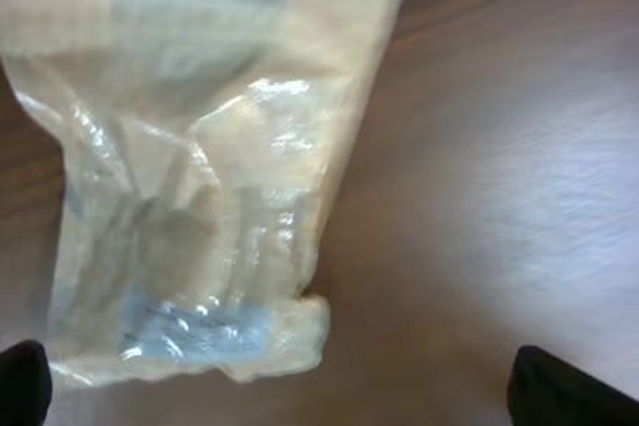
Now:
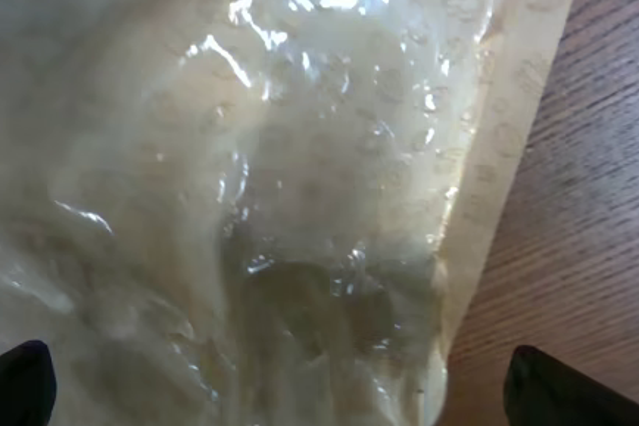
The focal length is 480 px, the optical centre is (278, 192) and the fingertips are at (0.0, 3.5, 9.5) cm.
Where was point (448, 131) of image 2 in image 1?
[322, 140]
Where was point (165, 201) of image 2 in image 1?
[211, 147]
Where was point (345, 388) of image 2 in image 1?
[271, 244]
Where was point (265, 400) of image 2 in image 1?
[240, 243]
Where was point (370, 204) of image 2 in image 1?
[288, 169]
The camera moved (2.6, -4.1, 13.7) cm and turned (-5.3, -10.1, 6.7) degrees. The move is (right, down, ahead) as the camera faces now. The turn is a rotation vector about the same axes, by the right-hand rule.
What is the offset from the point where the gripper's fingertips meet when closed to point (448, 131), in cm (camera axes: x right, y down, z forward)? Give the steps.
Match in image 1: (322, 140)
Lens distortion: small
Corrected for the turn = (322, 140) rotated by (5.3, 10.1, -6.7) degrees = (401, 82)
Disparity in y = 82 - 131 = -49 px
Pixels from centre = 82 - 192 = -110 px
Depth = (focal length · move down - pixels from centre · move ahead) / disparity = (480 · (-4.1) - (-110) · 13.7) / (-49) = (-1968 - (-1507)) / (-49) = -461 / (-49) = 9.4 cm
Right of the camera = (x - centre x) · depth / focal length = (448 - 278) · 9.4 / 480 = 3.3 cm
Down from the camera = (y - centre y) · depth / focal length = (131 - 192) · 9.4 / 480 = -1.2 cm
Offset = (right, down, depth) - fingertips = (3.3, -1.2, 9.4) - (0.0, 3.5, 9.5) = (3.3, -4.7, -0.1) cm
Between the fingers? no
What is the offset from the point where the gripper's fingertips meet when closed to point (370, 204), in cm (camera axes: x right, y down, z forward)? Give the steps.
Match in image 1: (288, 169)
Lens distortion: small
Corrected for the turn = (288, 169) rotated by (5.3, 10.1, -6.7) degrees = (369, 117)
Disparity in y = 117 - 204 = -87 px
Pixels from centre = 117 - 192 = -75 px
Depth = (focal length · move down - pixels from centre · move ahead) / disparity = (480 · (-4.1) - (-75) · 13.7) / (-87) = (-1968 - (-1027.5)) / (-87) = -940.5 / (-87) = 10.8 cm
Right of the camera = (x - centre x) · depth / focal length = (370 - 278) · 10.8 / 480 = 2.1 cm
Down from the camera = (y - centre y) · depth / focal length = (204 - 192) · 10.8 / 480 = 0.3 cm
Offset = (right, down, depth) - fingertips = (2.1, 0.3, 10.8) - (0.0, 3.5, 9.5) = (2.1, -3.2, 1.3) cm
Between the fingers? no
